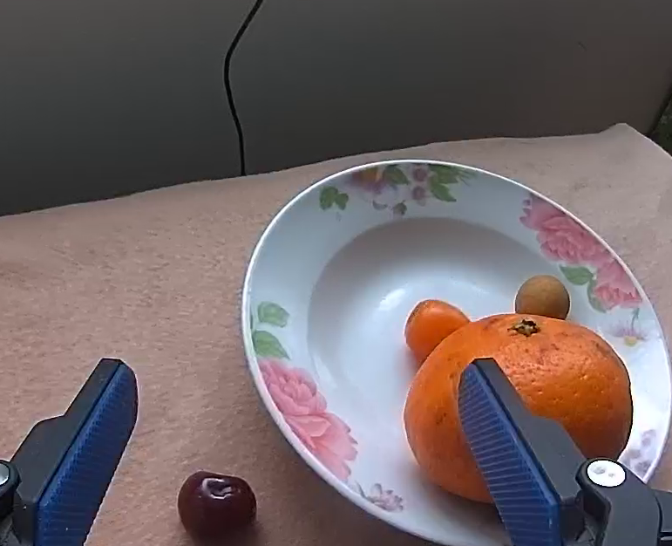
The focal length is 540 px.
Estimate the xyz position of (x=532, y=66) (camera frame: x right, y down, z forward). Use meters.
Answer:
(0.213, -0.214, 0.513)

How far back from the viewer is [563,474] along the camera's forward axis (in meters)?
0.078

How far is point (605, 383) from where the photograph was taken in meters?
0.135

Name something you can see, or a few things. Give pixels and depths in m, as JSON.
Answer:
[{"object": "floral plate", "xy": [283, 396], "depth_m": 0.164}, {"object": "cherry", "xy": [215, 505], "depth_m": 0.147}]

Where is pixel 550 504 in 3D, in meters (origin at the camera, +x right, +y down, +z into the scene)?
(0.033, 0.036, 0.073)

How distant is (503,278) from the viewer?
0.245m

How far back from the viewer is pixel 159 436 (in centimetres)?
17.4

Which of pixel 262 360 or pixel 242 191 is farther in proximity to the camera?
pixel 242 191

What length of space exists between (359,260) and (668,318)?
183 millimetres

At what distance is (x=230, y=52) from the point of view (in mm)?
329

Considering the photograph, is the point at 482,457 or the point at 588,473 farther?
the point at 482,457

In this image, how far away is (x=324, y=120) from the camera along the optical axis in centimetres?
44.2

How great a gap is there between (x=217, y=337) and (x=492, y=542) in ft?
0.415

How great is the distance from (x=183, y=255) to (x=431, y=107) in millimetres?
338

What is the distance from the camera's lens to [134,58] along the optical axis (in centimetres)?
32.6

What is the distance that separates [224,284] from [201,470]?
0.083 metres

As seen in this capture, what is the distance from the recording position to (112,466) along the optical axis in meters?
0.095
